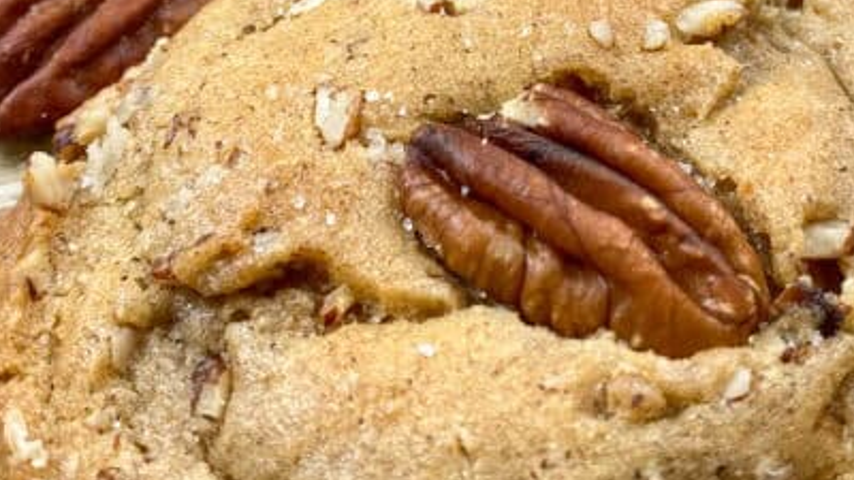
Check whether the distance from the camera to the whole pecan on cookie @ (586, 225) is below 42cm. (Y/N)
Y
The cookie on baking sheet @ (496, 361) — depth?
21.4cm
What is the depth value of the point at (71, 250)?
23.2cm
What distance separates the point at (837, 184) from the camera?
22.8cm
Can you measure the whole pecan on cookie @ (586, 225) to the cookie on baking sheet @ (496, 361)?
1.4cm
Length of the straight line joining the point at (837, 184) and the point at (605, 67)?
2.2cm
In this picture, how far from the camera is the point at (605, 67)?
23.4cm
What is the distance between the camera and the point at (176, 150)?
23.3cm
